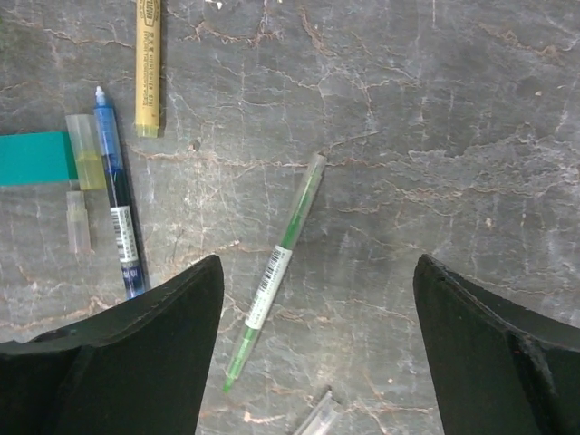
Query: camera to the tan-yellow pen at (148, 63) distance pls
Result: Around 8 in.
Query: If I'm looking through this camera, how far away is the blue pen at (118, 217)?
Result: The blue pen at (118, 217) sits about 8 in away.
Query: Taking depth into account, what's the distance between the tan-yellow pen at (148, 63) and the teal block at (17, 159)?
Result: Just about 3 in.
Query: distance camera the yellow-tinted cap at (85, 151)
Result: Somewhere near 8 in.
Query: Point (555, 298) — depth?
Result: About 8 in from the camera.
Query: Compare the depth of point (528, 249) and point (198, 362). Which is farther?
Result: The farther one is point (528, 249).
Query: Depth to the pale green pen at (280, 258), please.
Result: The camera is 8 in from the pale green pen at (280, 258).
Query: From the camera, how far is the teal block at (17, 159)?
Result: 8 in, roughly.
